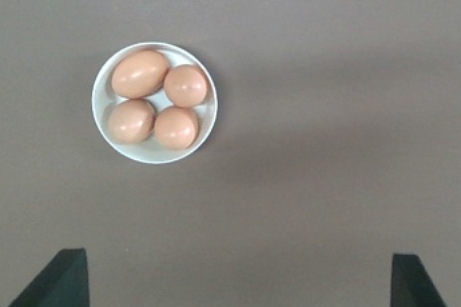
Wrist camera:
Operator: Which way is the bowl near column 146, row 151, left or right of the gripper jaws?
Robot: Left.
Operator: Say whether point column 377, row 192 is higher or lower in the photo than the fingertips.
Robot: Higher.
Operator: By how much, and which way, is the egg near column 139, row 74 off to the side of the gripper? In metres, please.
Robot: 0.119 metres to the left.
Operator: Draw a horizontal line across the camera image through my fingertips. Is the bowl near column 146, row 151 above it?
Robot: Yes.
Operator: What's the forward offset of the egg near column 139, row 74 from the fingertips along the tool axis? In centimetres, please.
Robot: 33.8 centimetres.
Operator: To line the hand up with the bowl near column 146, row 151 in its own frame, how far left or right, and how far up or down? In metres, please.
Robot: 0.116 metres to the left / 0.053 metres down.
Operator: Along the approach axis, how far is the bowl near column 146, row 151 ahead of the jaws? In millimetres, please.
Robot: 341 millimetres.
